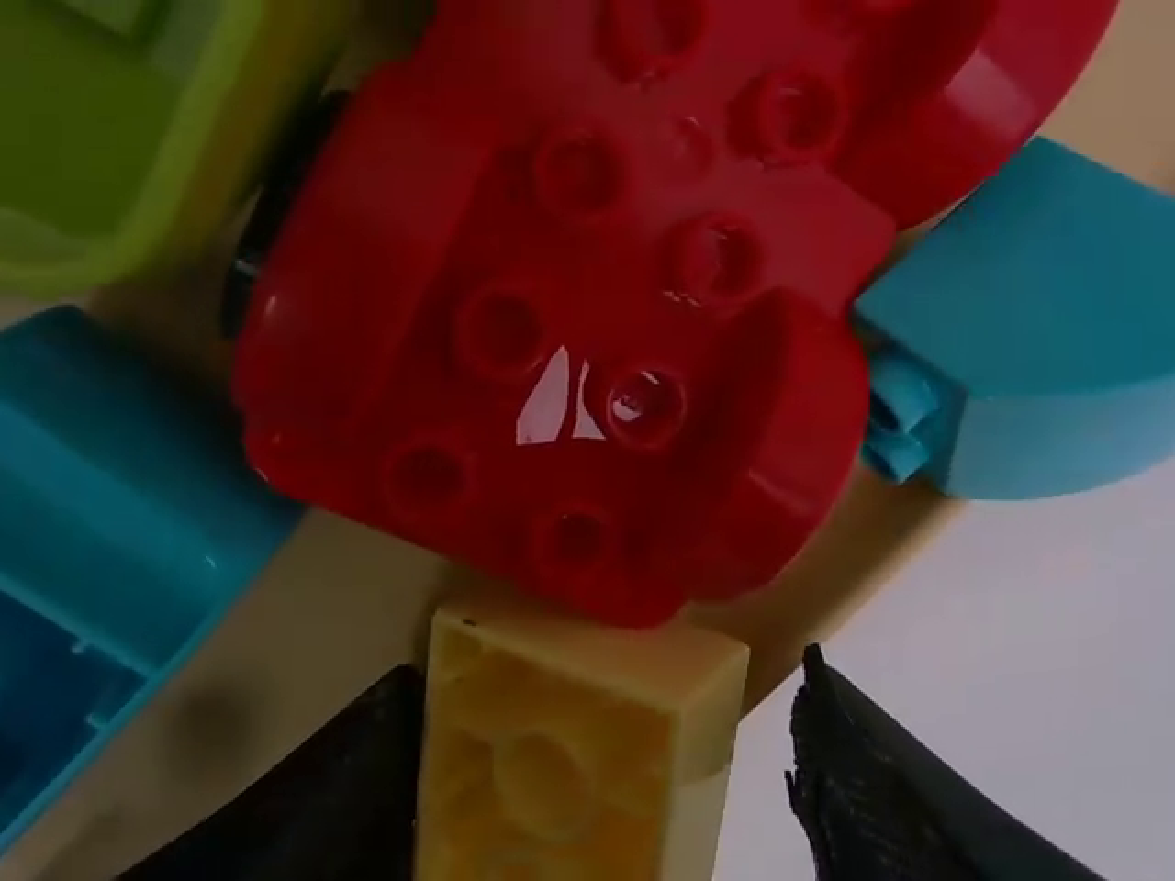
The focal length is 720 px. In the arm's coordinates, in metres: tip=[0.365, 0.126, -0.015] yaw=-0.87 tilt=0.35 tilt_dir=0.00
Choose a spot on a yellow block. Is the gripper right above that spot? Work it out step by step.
Yellow block: at (549, 782)
Where the gripper would land: (606, 707)
Gap right in the picture: about -0.011 m
Gap up in the picture: about 0.004 m
Picture right, in the arm's axes = (cos(yaw), sin(yaw)) = (cos(-0.87), sin(-0.87)) = (0.645, -0.764)
Picture up, in the arm's axes = (-sin(yaw), cos(yaw)) = (0.764, 0.645)
Move = gap right * picture right + gap up * picture up = -0.011 * (0.645, -0.764) + 0.004 * (0.764, 0.645) = (-0.004, 0.011) m
Goal = tip + move = (0.365, 0.126) + (-0.004, 0.011) = (0.361, 0.137) m
Distance to move = sqrt((-0.004)^2 + 0.011^2) = 0.012 m
Lined up (within 0.02 m)? 0.012 < 0.02, so yes
